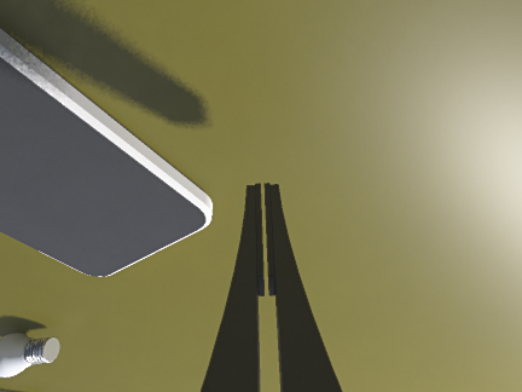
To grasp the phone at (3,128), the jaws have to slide left.
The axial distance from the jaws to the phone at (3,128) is 11 mm.
